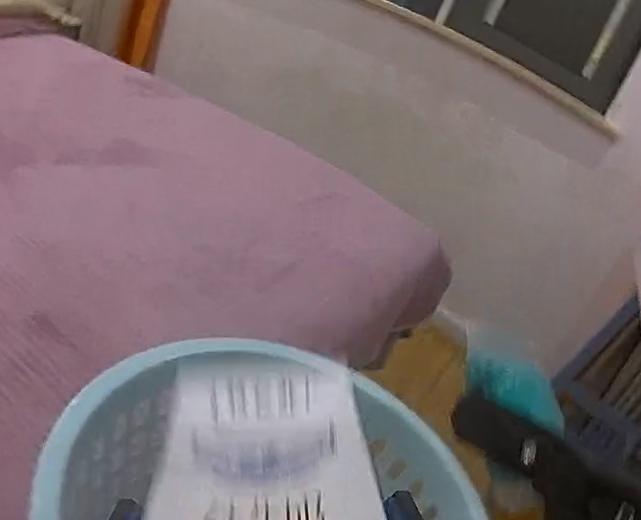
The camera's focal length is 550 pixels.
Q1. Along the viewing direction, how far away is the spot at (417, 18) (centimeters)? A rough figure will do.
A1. 164 centimeters

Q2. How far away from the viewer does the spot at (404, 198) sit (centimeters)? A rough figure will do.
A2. 184 centimeters

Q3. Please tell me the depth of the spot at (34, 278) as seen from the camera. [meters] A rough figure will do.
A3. 0.57 meters

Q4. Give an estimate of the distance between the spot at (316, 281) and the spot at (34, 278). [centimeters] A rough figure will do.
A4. 39 centimeters

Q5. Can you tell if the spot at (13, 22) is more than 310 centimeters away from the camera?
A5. nope

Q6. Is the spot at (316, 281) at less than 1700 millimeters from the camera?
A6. yep

